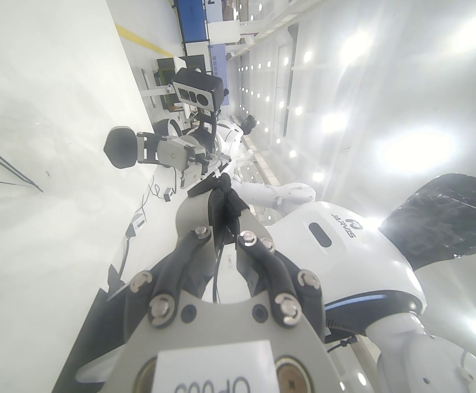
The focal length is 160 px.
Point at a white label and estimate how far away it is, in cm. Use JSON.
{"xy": [243, 367], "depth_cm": 4.7}
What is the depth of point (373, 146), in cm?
358.4
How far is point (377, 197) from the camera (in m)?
3.68
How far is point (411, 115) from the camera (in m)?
2.97
